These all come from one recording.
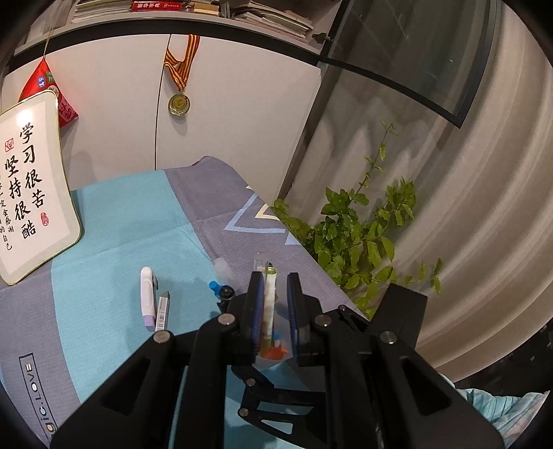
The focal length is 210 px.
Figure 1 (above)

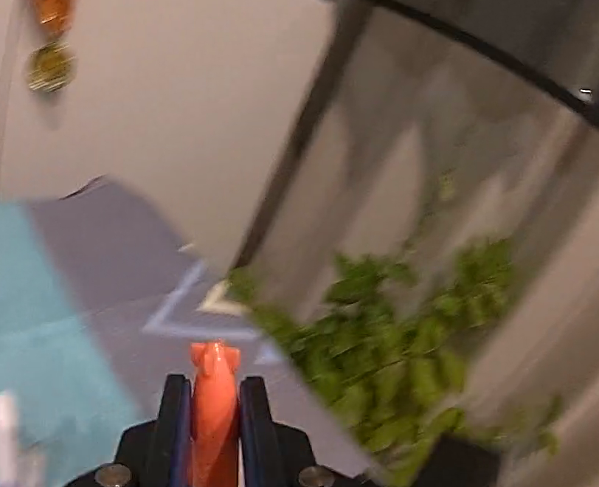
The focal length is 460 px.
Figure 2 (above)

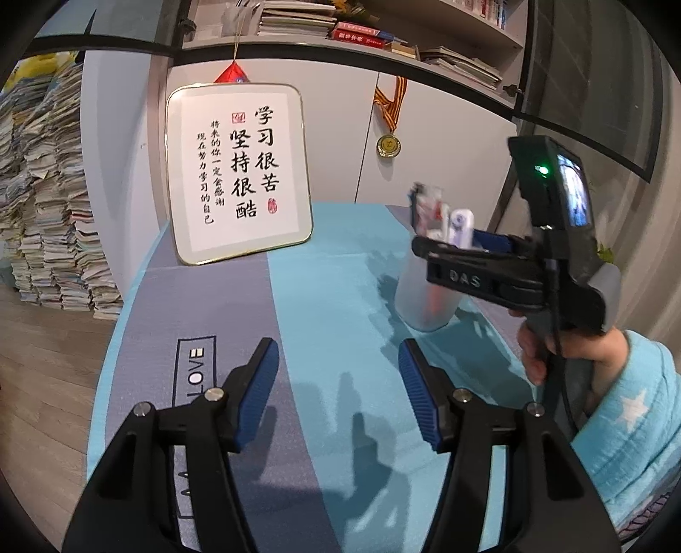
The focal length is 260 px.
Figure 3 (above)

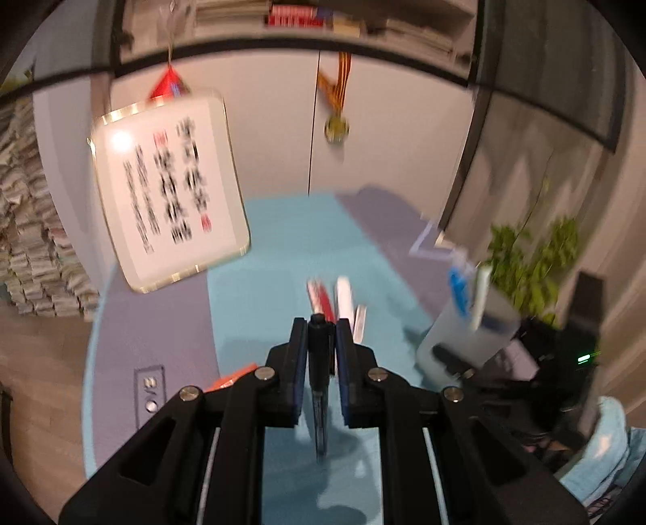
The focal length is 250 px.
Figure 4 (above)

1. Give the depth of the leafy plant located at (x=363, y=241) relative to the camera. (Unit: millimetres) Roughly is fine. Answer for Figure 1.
623 mm.
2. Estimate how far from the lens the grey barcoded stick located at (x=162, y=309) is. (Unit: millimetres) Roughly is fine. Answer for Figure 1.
201 mm.
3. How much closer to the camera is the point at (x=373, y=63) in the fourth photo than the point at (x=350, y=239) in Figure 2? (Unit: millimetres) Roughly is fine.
440 mm.
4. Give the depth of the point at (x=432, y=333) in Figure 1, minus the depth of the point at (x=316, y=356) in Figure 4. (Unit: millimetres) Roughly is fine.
439 mm.
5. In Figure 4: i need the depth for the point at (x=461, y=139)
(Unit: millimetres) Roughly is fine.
677 mm.
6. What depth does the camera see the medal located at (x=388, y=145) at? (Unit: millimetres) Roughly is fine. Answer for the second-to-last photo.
610 mm.
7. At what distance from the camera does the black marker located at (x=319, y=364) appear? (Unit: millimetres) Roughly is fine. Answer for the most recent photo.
117 mm.
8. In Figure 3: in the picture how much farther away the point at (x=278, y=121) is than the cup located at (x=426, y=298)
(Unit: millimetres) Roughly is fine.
59 mm.
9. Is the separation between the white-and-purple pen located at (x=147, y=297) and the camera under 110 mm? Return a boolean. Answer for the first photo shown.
False
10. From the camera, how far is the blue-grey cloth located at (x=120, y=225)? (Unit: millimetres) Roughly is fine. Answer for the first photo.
273 mm.
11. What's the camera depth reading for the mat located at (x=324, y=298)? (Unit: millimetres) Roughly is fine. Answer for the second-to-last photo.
289 mm.
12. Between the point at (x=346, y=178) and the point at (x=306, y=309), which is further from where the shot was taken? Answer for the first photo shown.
The point at (x=346, y=178).
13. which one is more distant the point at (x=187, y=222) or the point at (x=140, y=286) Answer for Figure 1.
The point at (x=187, y=222).
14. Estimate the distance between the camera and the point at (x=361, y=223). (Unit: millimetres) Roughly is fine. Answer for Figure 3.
451 mm.
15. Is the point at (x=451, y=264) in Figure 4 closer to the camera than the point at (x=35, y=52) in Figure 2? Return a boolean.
True
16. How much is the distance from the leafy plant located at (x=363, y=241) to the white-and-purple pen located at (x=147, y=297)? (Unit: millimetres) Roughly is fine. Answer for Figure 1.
596 mm.
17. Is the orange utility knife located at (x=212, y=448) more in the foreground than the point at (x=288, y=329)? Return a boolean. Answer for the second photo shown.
True
